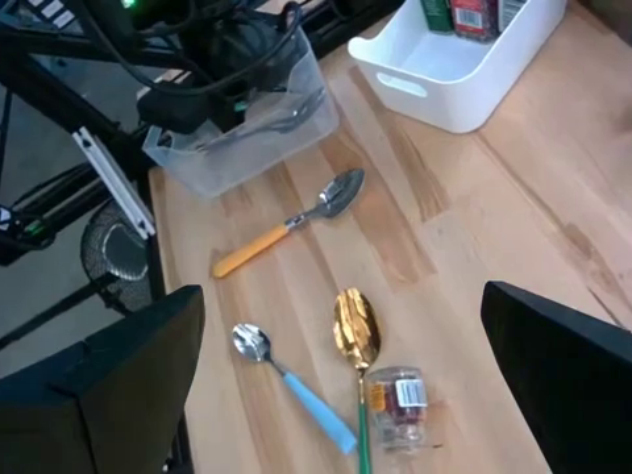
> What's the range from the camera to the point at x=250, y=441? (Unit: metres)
0.372 metres
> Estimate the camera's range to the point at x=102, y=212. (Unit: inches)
43.1 inches
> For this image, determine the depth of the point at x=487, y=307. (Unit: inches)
4.2 inches
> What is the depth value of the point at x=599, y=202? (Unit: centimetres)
33.7 centimetres
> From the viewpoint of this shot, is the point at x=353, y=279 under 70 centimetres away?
Yes
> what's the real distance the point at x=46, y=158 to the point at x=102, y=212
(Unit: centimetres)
167.5 centimetres
